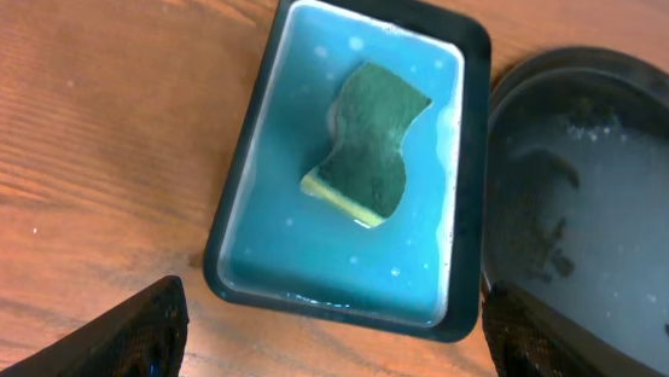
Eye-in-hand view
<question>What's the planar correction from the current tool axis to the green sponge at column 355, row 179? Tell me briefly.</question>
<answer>You'd move 1.5 centimetres to the right and 6.5 centimetres down.</answer>
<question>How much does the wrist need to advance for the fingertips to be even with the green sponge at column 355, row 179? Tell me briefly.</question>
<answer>About 17.7 centimetres, forward only.</answer>
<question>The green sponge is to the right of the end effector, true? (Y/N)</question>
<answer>Y</answer>
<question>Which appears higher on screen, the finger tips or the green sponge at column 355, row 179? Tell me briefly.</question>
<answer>The green sponge at column 355, row 179 is higher in the image.</answer>
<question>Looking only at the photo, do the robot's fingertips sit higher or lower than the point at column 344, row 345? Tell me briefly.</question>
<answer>The robot's fingertips are higher in the photo.</answer>
